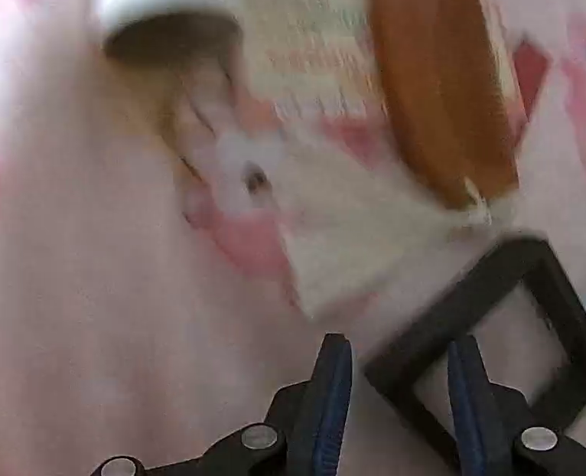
From the lens, the spot at pixel (356,37) is about 5.2 inches away.
The camera is separated from the spot at pixel (529,312) by 5.4 inches.
The estimated depth of the spot at pixel (385,74) from the camera is 5.1 inches.
Depth-wise, the spot at pixel (481,22) exceeds the spot at pixel (202,445) by 1.4 inches.
By my estimate, the spot at pixel (255,92) is 4.9 inches from the camera.
